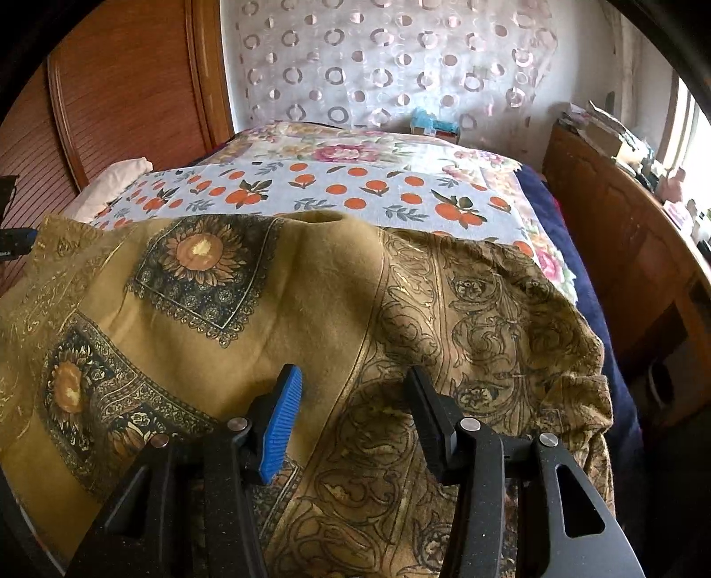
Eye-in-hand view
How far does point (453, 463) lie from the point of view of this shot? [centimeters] 6.4 cm.
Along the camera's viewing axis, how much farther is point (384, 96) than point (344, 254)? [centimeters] 133.9 cm.
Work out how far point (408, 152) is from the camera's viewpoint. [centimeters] 99.4 cm.
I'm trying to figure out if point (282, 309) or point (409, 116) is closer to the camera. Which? Point (282, 309).
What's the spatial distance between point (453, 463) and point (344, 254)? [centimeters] 11.3 cm.
